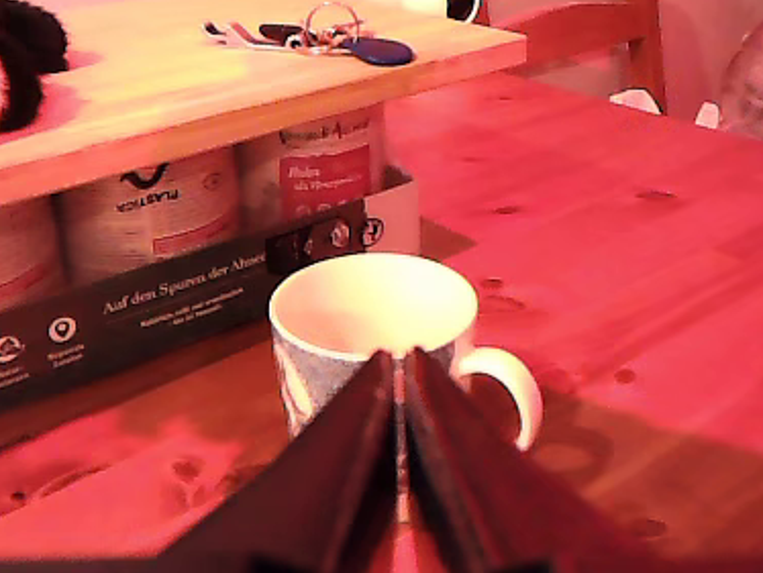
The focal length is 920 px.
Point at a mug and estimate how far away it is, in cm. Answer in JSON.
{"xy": [349, 306], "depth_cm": 40.6}
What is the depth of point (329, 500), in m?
0.09
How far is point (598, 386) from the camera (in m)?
0.46
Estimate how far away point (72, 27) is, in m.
0.59
